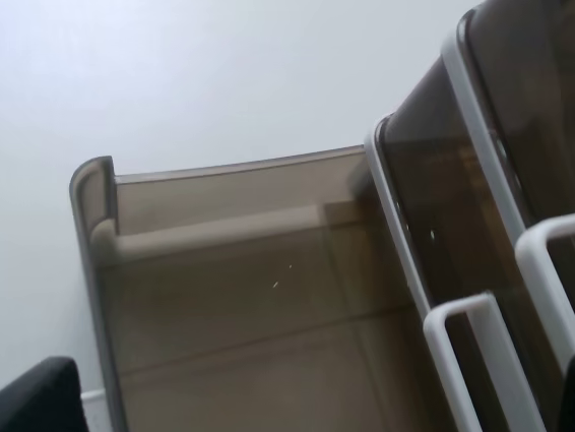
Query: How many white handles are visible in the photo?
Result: Two white handles are visible.
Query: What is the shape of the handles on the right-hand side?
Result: The handles are shaped like squared loops with rounded corners.
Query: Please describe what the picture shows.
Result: The picture shows a tilted close view of smoky, translucent drawers or bins with pale rims and white handles, set against a plain pale surface, with dark shapes at the lower edges.
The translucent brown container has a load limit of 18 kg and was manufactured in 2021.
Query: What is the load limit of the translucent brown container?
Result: 18 kg.
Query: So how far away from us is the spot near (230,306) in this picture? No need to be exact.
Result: Close to 15 in.
